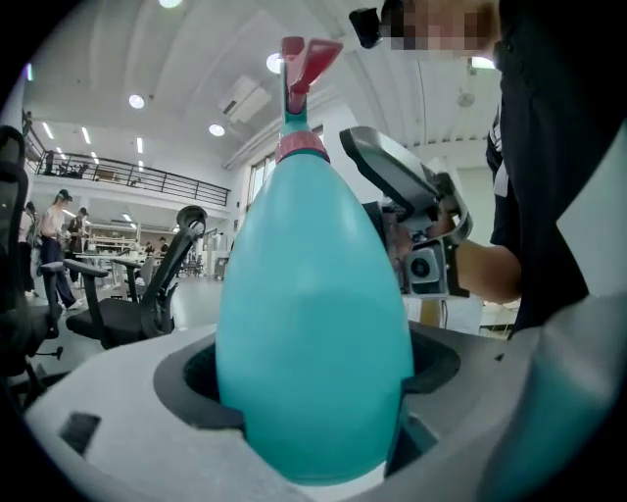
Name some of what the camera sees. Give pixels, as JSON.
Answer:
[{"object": "pink collar", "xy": [302, 144]}]

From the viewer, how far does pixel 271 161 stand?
3889 mm

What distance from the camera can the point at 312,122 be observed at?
229.7cm
